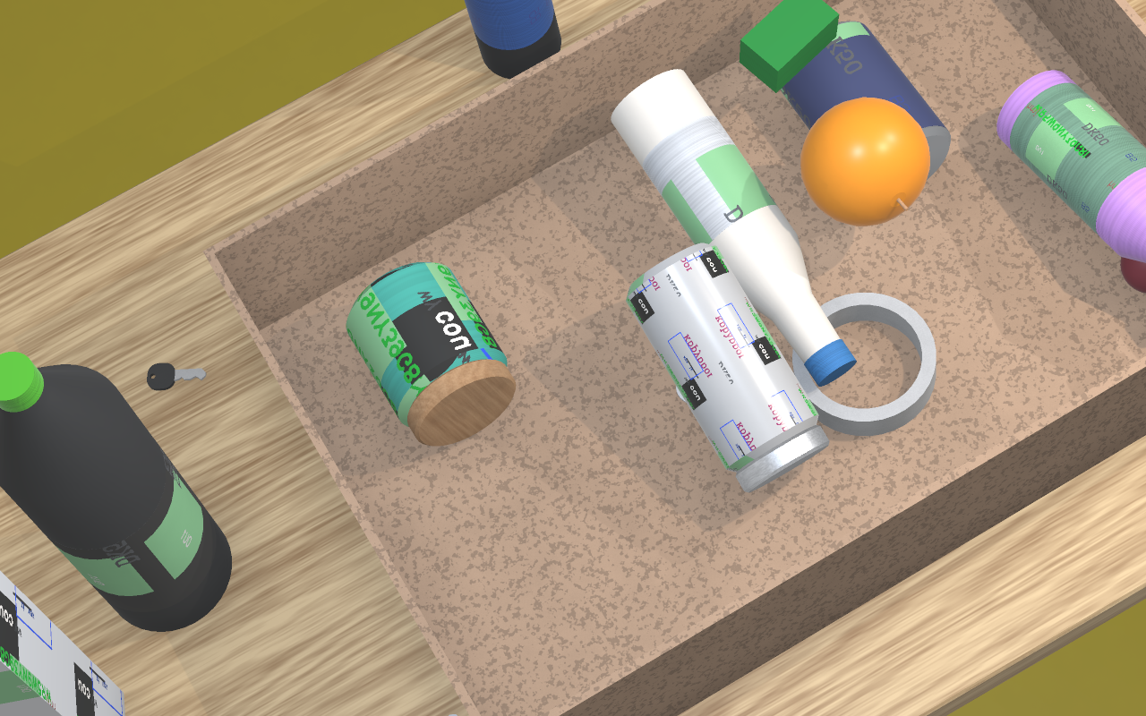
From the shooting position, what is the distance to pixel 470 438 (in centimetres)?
159.6

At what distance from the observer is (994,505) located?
1489mm

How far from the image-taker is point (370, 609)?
1556mm

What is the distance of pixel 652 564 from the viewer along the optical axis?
1.54 m

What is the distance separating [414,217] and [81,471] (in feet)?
1.22

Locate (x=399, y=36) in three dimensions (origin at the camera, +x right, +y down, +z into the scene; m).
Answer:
(-0.188, -0.350, 2.561)

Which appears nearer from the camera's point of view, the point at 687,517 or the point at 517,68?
the point at 687,517

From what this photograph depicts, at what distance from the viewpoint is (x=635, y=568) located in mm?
1540

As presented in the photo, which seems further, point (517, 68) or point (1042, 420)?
point (517, 68)

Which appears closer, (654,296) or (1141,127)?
(654,296)

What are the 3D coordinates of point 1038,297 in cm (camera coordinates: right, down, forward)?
(31.3, -4.1, 158.5)

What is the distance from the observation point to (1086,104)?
155.5 cm

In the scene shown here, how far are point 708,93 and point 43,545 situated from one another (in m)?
0.56

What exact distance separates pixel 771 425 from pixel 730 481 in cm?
8.2

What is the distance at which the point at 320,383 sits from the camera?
1.63 meters

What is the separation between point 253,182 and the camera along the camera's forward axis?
5.610ft

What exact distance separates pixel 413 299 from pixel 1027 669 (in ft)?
2.85
